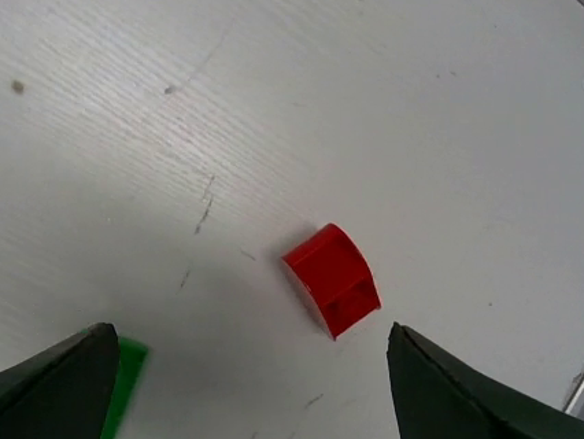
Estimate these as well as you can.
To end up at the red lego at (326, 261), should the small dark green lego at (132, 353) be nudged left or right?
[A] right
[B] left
A
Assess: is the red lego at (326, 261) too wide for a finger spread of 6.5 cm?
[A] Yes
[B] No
B
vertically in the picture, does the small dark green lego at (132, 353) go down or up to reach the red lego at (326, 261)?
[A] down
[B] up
B
